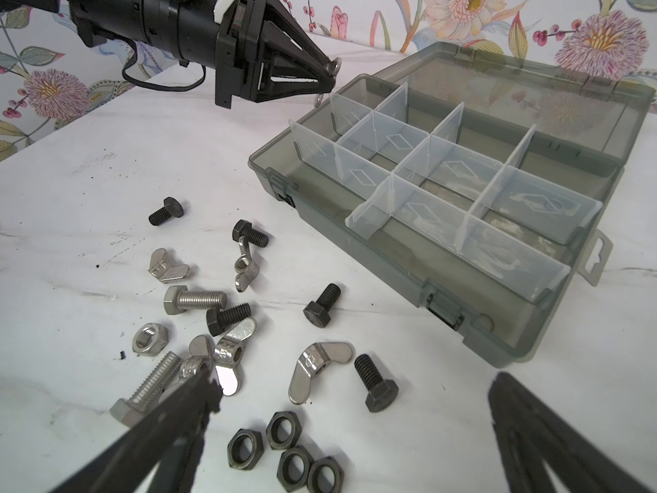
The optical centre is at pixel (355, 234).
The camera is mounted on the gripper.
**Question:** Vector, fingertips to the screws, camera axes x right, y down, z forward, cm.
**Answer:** (-13.8, 1.3, 16.2)

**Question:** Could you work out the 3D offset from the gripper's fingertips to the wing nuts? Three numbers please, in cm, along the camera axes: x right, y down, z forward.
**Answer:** (-2.1, 4.9, 11.6)

